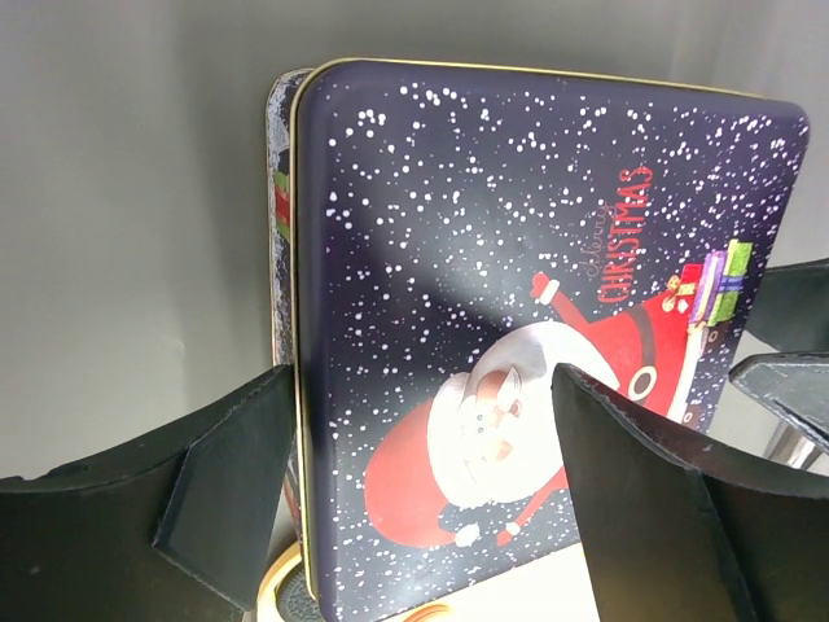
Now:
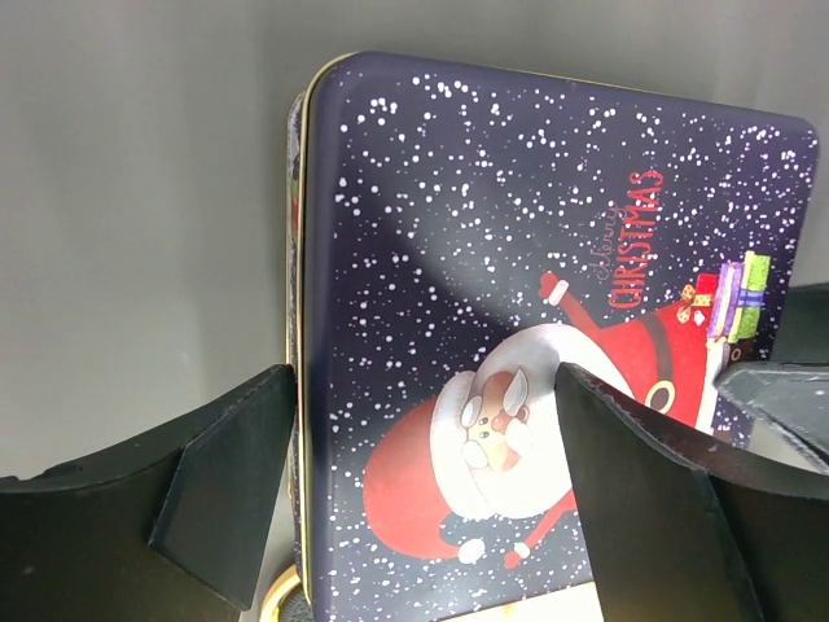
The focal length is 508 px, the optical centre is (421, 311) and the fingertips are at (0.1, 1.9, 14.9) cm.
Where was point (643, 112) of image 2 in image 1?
[634, 108]
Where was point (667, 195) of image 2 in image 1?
[656, 190]
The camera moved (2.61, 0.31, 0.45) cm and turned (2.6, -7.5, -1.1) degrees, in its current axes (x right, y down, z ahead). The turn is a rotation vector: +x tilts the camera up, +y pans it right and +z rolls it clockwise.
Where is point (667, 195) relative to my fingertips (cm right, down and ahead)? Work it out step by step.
In image 1: (656, 190)
Lens distortion: small
With the camera's turn undone = (656, 190) rotated by (-2.6, 7.5, 1.1) degrees = (742, 212)
Parallax in x = 742 - 667 = 75 px
Pixels from centre = 742 - 421 = 321 px
Depth = (focal length × move right - pixels from centre × move ahead) / parallax = (508 × 2.61 - 321 × 0.45) / 75 = (1325.88 - 144.45) / 75 = 1181.43 / 75 = 15.8 cm
Right of the camera = (x - centre x) × depth / focal length = (667 - 421) × 15.8 / 508 = 7.7 cm
Down from the camera = (y - centre y) × depth / focal length = (195 - 311) × 15.8 / 508 = -3.6 cm
Offset = (right, down, depth) - fingertips = (7.7, -3.6, 15.8) - (0.1, 1.9, 14.9) = (7.6, -5.5, 0.9) cm
Between the fingers? no
